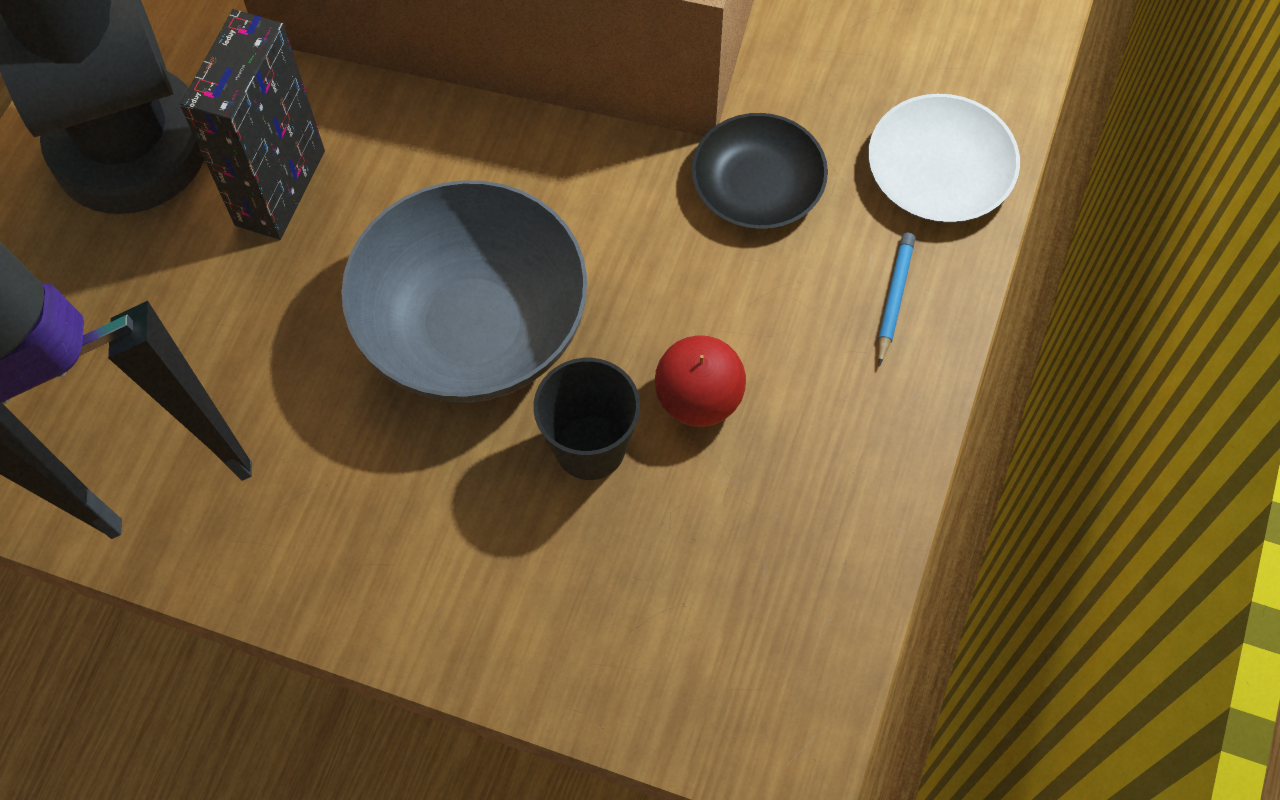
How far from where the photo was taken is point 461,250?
1.29m

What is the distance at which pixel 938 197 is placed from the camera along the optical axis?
132.0cm

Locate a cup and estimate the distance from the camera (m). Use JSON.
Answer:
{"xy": [587, 415], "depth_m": 1.240}

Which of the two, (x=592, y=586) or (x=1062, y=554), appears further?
(x=1062, y=554)

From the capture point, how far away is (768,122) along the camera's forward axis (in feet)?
4.38

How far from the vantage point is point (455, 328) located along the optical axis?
4.177 feet

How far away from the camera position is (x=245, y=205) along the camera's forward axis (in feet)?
4.18

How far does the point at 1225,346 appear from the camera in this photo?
3.253 feet

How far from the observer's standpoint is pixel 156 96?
1.23 m

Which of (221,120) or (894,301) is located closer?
(221,120)

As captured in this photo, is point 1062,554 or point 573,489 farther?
point 1062,554

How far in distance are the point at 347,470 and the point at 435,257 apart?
186 millimetres

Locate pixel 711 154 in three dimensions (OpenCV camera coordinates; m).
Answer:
(0.058, -0.200, 1.330)

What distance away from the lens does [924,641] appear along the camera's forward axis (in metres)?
2.13

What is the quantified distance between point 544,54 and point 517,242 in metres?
0.15

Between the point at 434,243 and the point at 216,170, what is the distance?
174 mm

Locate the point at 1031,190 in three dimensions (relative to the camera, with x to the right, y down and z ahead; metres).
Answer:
(0.318, -0.170, 1.327)

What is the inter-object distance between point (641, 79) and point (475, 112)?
0.15 meters
